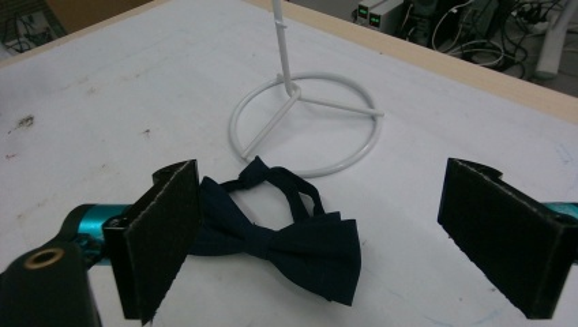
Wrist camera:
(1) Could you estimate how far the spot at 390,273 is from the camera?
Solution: I'd estimate 17.7 centimetres.
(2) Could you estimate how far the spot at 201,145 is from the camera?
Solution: I'd estimate 26.8 centimetres.
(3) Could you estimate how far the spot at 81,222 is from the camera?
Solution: I'd estimate 7.2 centimetres.
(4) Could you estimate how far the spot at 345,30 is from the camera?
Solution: I'd estimate 38.1 centimetres.
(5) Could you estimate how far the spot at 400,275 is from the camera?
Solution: I'd estimate 17.5 centimetres.
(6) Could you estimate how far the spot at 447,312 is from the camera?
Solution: I'd estimate 16.0 centimetres.
